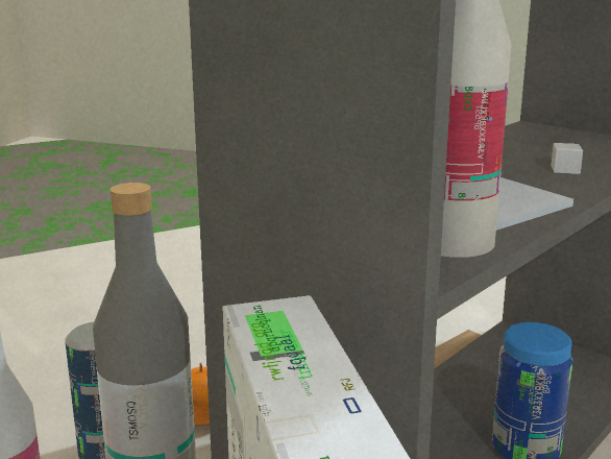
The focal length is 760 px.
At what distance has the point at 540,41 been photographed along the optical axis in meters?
0.867

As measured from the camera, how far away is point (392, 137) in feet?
1.392

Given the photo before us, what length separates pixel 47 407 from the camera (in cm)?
85.5

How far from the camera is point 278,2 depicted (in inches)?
17.94

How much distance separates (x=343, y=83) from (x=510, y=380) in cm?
38.2

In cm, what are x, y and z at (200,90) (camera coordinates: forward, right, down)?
(52.6, -7.2, -9.6)

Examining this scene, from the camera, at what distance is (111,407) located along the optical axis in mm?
628

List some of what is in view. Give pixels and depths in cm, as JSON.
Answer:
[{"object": "jar", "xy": [532, 393], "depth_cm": 69.0}, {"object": "cube", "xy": [566, 159], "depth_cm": 69.1}, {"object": "bottle", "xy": [475, 88], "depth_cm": 47.0}]

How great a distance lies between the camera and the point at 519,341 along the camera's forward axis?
697 mm

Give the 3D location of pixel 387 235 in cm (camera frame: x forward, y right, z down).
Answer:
(44.6, 4.8, 0.3)

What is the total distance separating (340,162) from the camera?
45.6cm

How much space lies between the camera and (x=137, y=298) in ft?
1.978

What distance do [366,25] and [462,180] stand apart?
13.0 centimetres

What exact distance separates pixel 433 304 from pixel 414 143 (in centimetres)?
9.8
